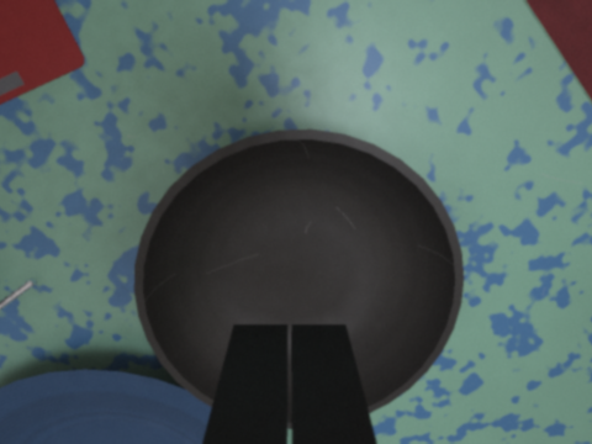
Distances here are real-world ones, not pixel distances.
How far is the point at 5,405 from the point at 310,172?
15.7 centimetres

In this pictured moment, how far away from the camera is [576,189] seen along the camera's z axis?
15.1 centimetres

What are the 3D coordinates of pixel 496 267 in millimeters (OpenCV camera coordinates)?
(83, 18, 160)

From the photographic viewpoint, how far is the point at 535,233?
156 mm

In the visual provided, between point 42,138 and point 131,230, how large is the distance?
0.149 ft

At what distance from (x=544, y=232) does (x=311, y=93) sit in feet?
0.358

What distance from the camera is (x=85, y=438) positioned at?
0.175 m

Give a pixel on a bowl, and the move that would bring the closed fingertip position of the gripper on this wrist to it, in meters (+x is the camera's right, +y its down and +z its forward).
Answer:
(300, 258), offset (0.003, -0.015, 0.056)

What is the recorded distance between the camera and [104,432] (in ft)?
0.570

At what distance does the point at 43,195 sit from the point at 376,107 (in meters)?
0.130

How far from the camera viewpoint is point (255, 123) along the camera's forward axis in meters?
0.141

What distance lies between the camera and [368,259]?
0.153m

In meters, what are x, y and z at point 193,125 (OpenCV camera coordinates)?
(-0.038, -0.036, 0.140)

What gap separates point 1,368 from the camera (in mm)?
167

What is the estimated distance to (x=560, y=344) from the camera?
172 millimetres
